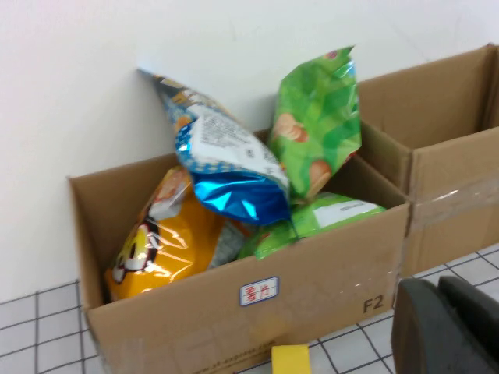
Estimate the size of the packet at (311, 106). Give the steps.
True span ≈ 13.9 cm
Opposite edges: (308, 60), (318, 191)
Span in pixels = √((318 - 308)² + (191 - 60)²) = 131 px
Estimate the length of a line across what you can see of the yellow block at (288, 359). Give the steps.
True span ≈ 3.5 cm
Opposite edges: (272, 359), (309, 359)
Span in pixels = 309 - 272 = 37 px
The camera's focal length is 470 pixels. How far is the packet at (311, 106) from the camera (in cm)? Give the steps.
Depth = focal length × true span / span in pixels = 470 × 13.9 / 131 = 49.9 cm
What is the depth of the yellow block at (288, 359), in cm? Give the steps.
Depth = focal length × true span / span in pixels = 470 × 3.5 / 37 = 44.5 cm
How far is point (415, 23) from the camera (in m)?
0.596
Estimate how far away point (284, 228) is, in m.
0.429
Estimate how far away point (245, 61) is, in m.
0.536
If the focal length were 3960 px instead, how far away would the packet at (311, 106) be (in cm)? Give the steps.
Depth = focal length × true span / span in pixels = 3960 × 13.9 / 131 = 420.2 cm
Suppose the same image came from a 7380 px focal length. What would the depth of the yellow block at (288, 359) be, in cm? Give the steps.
Depth = focal length × true span / span in pixels = 7380 × 3.5 / 37 = 698.1 cm
